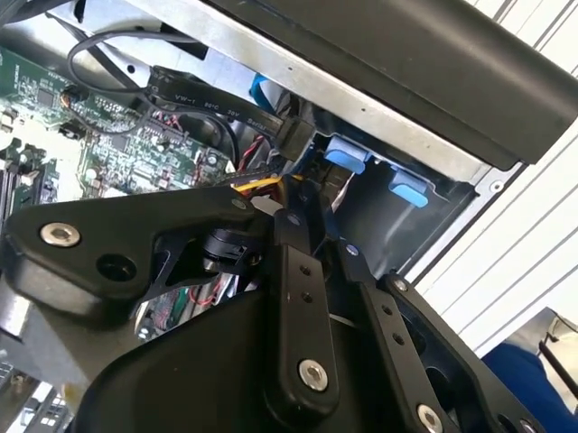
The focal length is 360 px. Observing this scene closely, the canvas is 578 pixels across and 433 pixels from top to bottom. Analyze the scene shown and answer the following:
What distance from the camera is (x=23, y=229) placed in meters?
0.066

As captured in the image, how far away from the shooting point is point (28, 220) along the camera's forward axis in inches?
2.69

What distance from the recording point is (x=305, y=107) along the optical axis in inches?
5.49

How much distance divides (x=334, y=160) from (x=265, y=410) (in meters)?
0.100

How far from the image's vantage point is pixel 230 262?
11.0cm

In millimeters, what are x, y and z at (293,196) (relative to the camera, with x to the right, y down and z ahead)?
(2, -8, 137)

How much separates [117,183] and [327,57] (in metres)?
0.249

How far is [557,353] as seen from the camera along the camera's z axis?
143.0 cm

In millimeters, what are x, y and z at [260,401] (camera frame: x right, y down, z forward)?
(-5, 33, 64)

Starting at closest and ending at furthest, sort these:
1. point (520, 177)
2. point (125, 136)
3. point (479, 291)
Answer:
point (125, 136) → point (520, 177) → point (479, 291)

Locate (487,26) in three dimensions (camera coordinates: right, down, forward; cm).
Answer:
(6.4, -6.1, 11.4)

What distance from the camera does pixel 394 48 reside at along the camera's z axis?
0.112 metres

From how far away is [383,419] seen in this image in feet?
0.223

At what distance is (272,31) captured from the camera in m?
0.110

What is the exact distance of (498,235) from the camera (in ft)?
1.148

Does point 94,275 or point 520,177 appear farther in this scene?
point 520,177

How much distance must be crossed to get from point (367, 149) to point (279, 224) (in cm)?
5.6

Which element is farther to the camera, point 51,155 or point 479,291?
point 479,291

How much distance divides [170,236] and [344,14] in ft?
0.271

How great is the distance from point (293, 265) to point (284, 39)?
2.79 inches

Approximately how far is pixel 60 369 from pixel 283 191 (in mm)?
94

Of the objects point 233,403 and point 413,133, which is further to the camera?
point 413,133

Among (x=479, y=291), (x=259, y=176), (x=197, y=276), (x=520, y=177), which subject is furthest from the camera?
(x=479, y=291)
